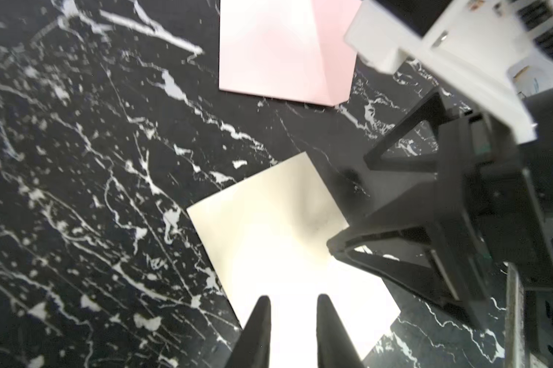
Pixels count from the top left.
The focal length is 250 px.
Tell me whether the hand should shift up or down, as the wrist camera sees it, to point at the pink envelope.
up
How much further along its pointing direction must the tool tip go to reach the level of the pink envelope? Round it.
11 in
